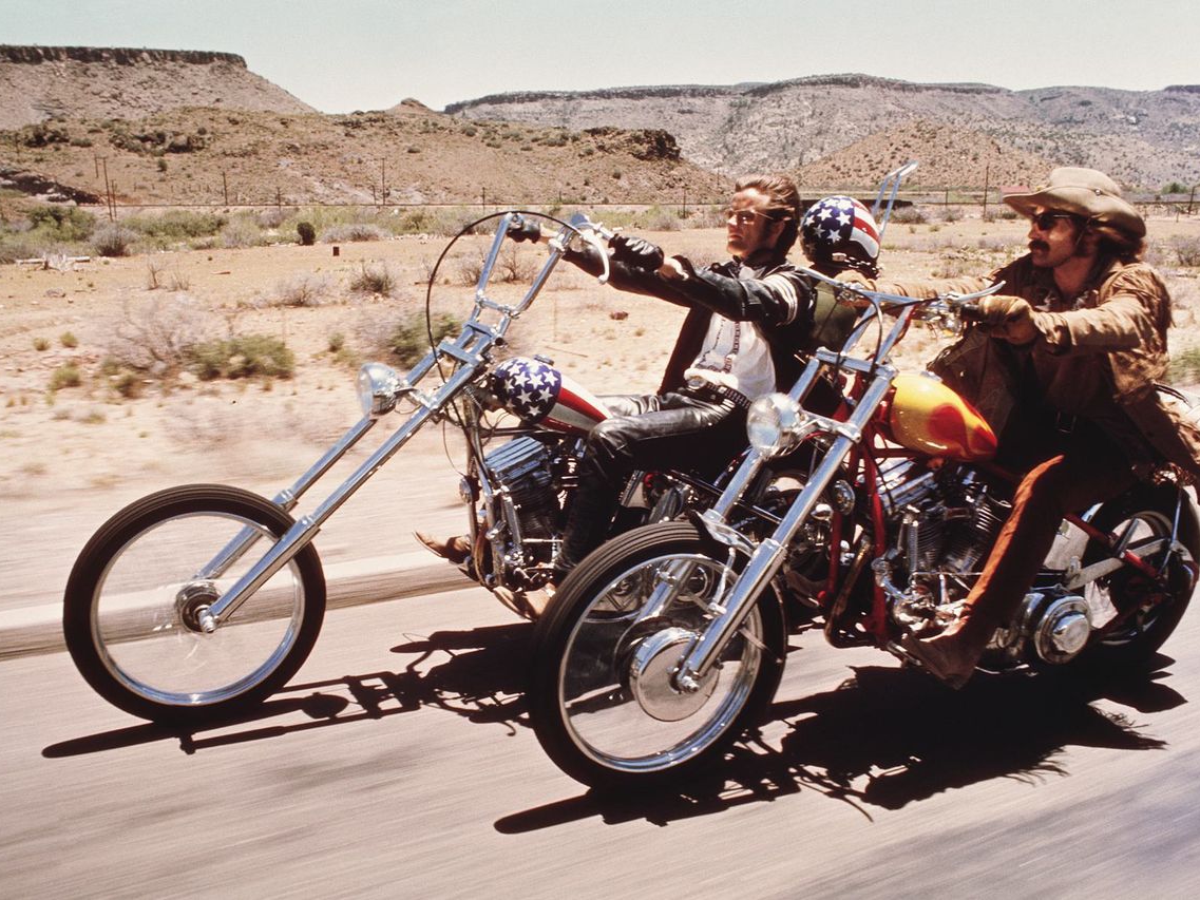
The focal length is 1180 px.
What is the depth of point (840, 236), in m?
4.02
